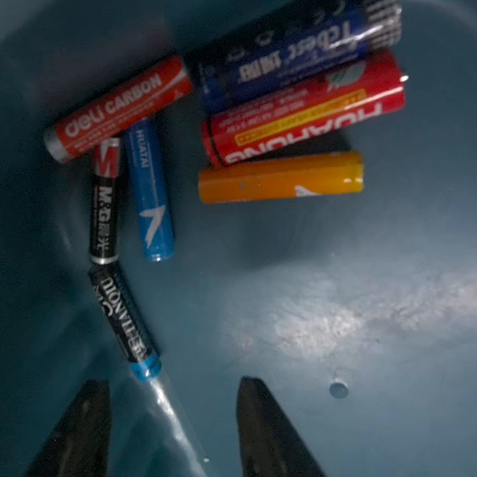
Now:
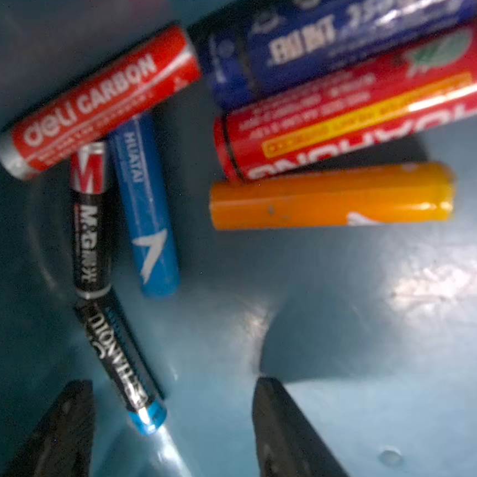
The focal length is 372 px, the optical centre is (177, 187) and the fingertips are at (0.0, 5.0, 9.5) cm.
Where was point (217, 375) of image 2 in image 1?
[202, 329]
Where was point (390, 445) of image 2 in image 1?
[337, 378]
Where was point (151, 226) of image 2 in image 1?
[153, 202]
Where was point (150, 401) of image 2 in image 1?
[148, 353]
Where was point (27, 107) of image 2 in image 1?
[68, 108]
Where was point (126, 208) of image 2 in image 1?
[135, 187]
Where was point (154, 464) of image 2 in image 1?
[149, 411]
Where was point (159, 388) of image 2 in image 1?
[155, 345]
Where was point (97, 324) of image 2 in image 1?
[107, 286]
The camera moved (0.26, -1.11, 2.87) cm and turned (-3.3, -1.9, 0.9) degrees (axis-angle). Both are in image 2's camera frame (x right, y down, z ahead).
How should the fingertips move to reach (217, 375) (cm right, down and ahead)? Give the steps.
In image 1: (202, 329)
Lens distortion: small
Without the rotation = (202, 329) rotated by (3.3, 1.9, -0.9) degrees = (216, 305)
Disparity in y = 305 − 375 = -70 px
Pixels from centre = 305 − 187 = 118 px
Depth = (focal length × move down − pixels from centre × move ahead) / disparity = (372 × (-1.11) − 118 × 2.87) / (-70) = (-412.92 − 338.66) / (-70) = -751.58 / (-70) = 10.7 cm
Right of the camera ≈ 1.2 cm
Down from the camera ≈ 5.1 cm
From the fingertips = (right, down, depth) − fingertips = (1.2, 5.1, 10.7) − (0.0, 5.0, 9.5) = (1.2, 0.1, 1.2) cm
Between the fingers? maybe
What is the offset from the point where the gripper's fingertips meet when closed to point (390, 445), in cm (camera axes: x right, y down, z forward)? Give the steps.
In image 1: (337, 378)
Lens distortion: small
Without the rotation = (337, 378) rotated by (3.3, 1.9, -0.9) degrees = (350, 352)
Disparity in y = 352 − 445 = -93 px
Pixels from centre = 352 − 187 = 165 px
Depth = (focal length × move down − pixels from centre × move ahead) / disparity = (372 × (-1.11) − 165 × 2.87) / (-93) = (-412.92 − 473.55) / (-93) = -886.47 / (-93) = 9.5 cm
Right of the camera ≈ 5.5 cm
Down from the camera ≈ 6.2 cm
From the fingertips = (right, down, depth) − fingertips = (5.5, 6.2, 9.5) − (0.0, 5.0, 9.5) = (5.5, 1.2, 0.0) cm
Between the fingers? no
